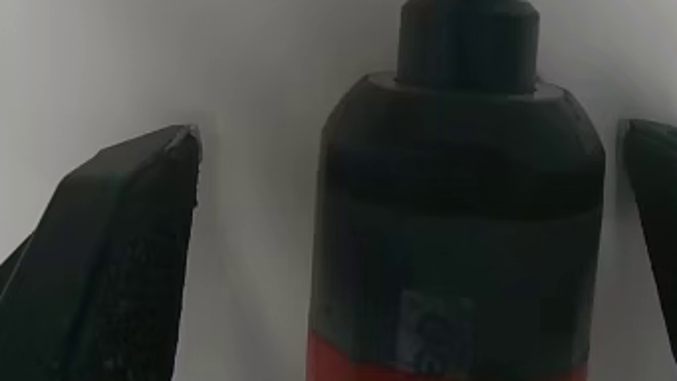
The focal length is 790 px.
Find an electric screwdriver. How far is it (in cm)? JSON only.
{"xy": [453, 274], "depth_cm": 7.8}
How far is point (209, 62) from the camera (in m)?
0.11
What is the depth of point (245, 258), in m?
0.11
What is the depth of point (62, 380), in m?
0.06
